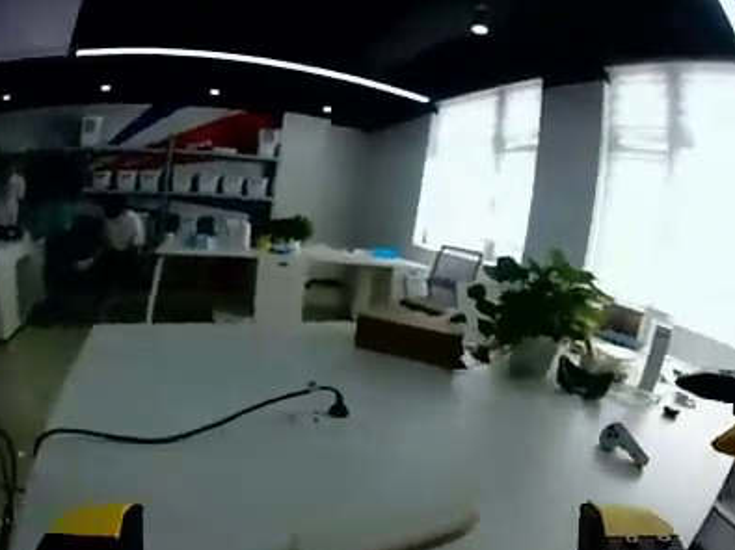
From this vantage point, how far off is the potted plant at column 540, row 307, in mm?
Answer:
Maybe 1022 mm.
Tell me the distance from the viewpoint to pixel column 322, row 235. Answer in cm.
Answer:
It's roughly 597.3 cm from the lens.
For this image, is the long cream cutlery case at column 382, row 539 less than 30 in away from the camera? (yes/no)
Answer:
yes
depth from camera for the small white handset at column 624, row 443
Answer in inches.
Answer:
Around 24.2 in.
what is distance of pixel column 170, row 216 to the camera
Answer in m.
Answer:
I'd estimate 4.939 m.
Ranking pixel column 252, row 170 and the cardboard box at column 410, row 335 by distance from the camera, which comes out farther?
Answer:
I'd go with pixel column 252, row 170.
